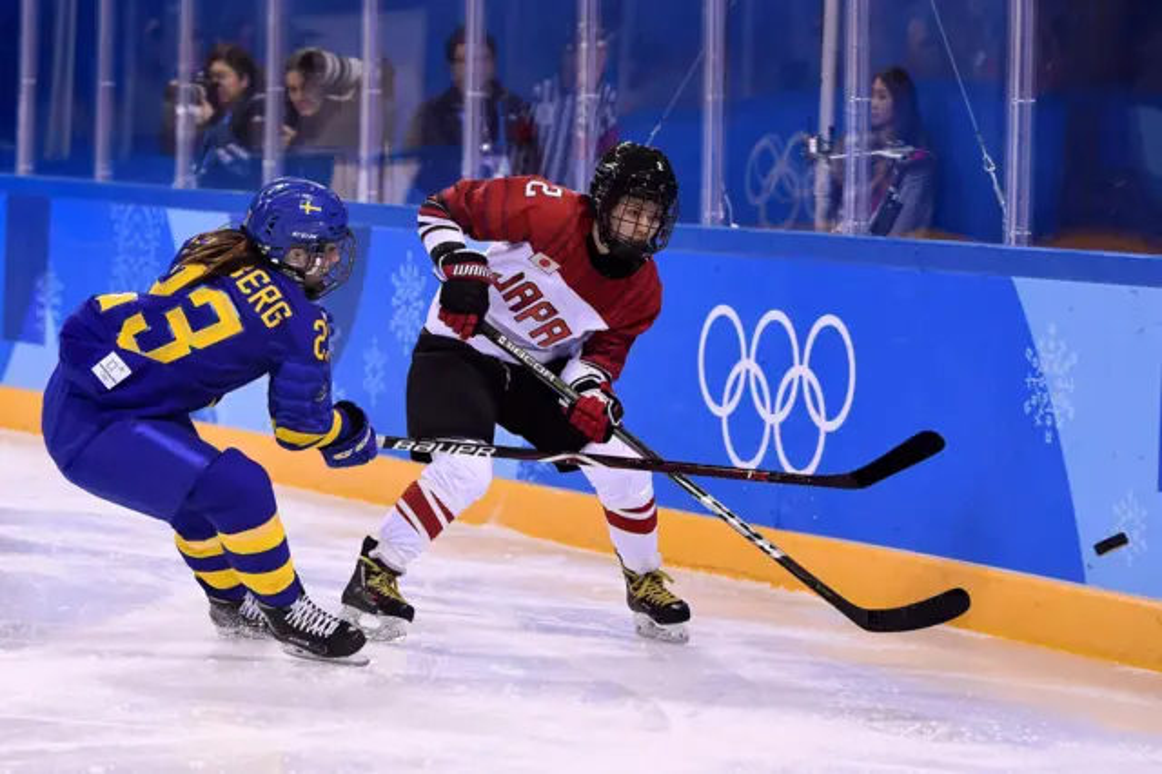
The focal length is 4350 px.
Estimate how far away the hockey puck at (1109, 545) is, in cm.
853.1
